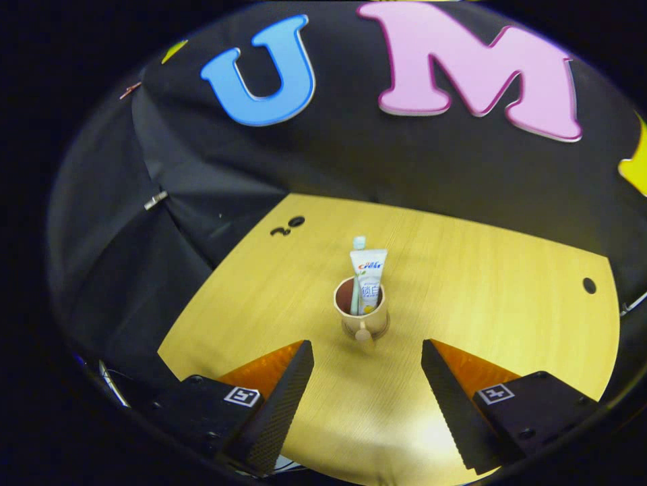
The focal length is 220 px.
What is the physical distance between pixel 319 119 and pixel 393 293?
0.433 meters

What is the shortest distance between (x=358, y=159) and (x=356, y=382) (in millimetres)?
513

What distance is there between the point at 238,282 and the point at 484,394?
0.592 m

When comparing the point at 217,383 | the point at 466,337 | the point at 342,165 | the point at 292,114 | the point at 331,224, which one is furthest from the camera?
the point at 331,224

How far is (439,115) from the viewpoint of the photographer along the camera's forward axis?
262 mm

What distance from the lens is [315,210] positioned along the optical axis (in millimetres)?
696

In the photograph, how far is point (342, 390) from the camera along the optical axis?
11.55 inches

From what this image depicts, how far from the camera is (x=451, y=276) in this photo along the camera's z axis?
39.4 cm

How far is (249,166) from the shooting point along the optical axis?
2.143ft

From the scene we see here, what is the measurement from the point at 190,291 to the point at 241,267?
1.655 feet

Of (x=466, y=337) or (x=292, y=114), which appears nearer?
(x=466, y=337)

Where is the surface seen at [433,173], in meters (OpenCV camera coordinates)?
(0.223, -0.170, 0.392)

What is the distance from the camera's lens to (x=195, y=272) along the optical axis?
86.2 cm

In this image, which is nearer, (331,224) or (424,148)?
(424,148)

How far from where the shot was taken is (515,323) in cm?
26.4

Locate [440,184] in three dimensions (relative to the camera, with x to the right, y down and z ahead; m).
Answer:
(0.251, -0.150, 0.411)

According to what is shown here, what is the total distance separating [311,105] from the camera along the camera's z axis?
352mm

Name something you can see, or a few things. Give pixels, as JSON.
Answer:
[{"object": "cup", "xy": [361, 312]}]
